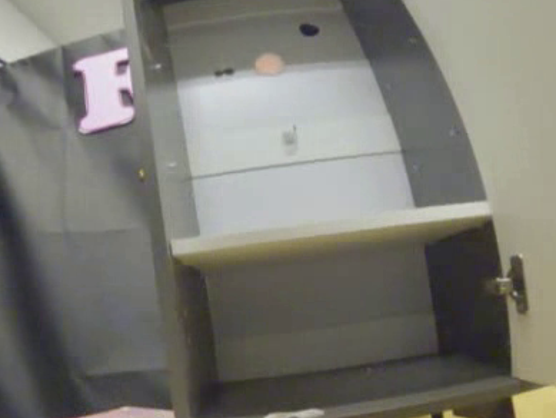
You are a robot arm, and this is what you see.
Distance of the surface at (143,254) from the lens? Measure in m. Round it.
1.09 metres, roughly.
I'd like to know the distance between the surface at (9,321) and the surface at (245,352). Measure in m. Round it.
Looks like 0.69 metres.
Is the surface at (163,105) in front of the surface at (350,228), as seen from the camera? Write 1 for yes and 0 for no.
0
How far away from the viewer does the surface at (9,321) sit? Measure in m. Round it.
That's 0.98 metres.
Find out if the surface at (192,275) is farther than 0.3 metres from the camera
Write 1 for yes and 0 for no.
1
